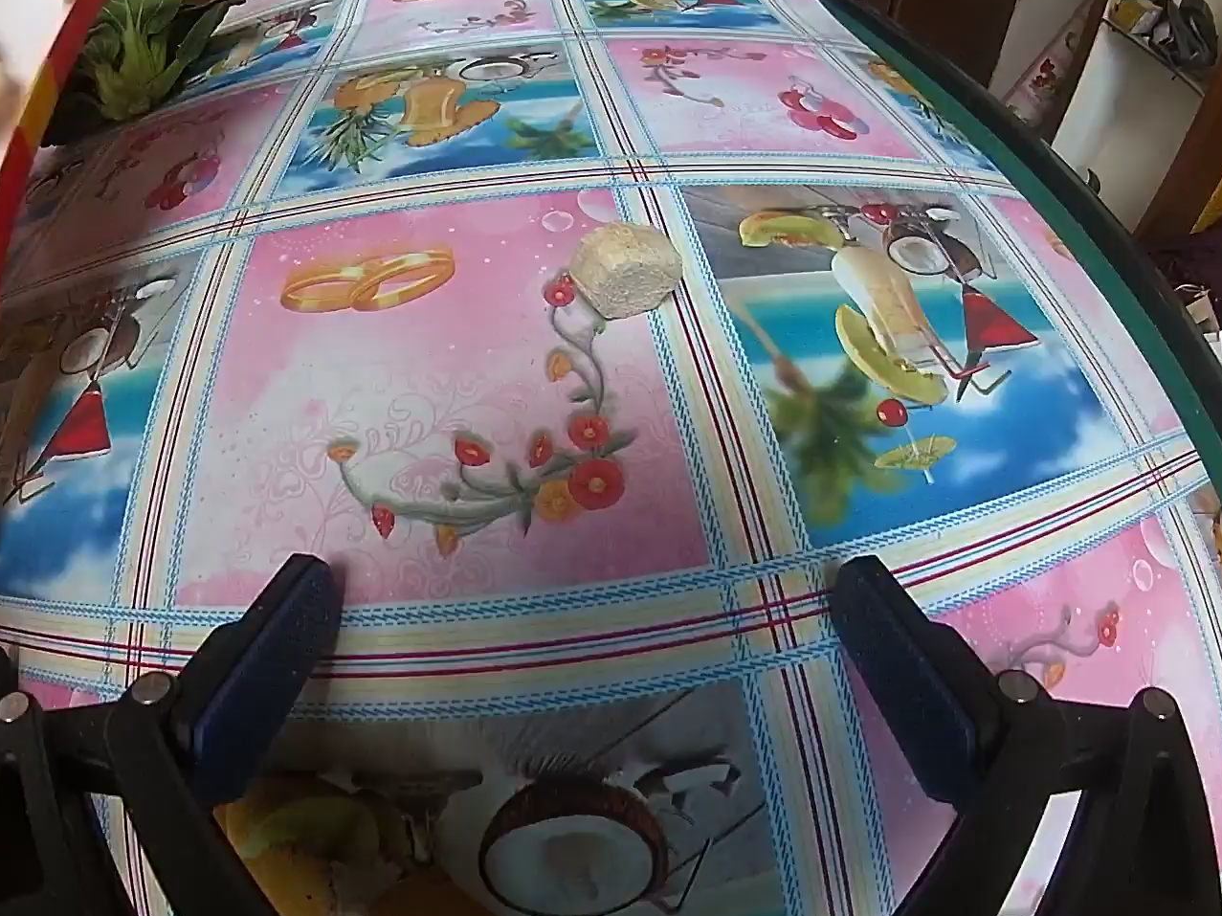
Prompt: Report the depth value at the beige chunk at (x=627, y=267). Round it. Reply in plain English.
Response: The distance from the camera to the beige chunk at (x=627, y=267) is 5in.

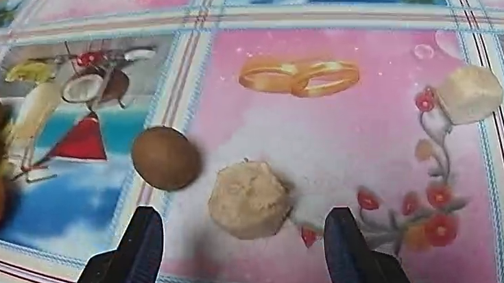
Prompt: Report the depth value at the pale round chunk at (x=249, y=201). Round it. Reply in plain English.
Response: The distance from the camera to the pale round chunk at (x=249, y=201) is 5in.

